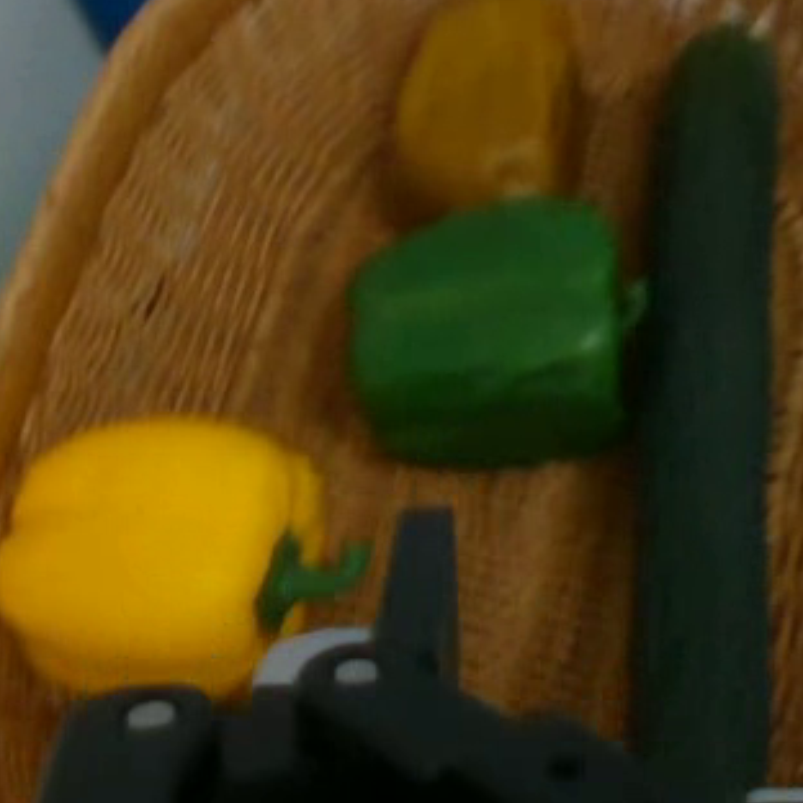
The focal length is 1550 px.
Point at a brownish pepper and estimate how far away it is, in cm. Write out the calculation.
Position in the image: (485, 99)
Edges: (398, 104), (580, 91)
Apparent span = sqrt((580 - 398)**2 + (104 - 91)**2) = 182 px
Real span ~ 5.7 cm
Depth = focal length * real span / apparent span = 1550 * 5.7 / 182 = 48.5 cm
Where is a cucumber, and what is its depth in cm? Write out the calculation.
Position in the image: (709, 400)
Edges: (638, 409), (769, 412)
Apparent span = sqrt((769 - 638)**2 + (412 - 409)**2) = 131 px
Real span ~ 3.5 cm
Depth = focal length * real span / apparent span = 1550 * 3.5 / 131 = 41.4 cm
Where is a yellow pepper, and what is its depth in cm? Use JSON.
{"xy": [140, 549], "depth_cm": 38.8}
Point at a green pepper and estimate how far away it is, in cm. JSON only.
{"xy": [485, 330], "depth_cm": 41.4}
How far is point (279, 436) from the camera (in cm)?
47.3
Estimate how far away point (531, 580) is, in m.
0.450
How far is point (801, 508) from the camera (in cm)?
45.0
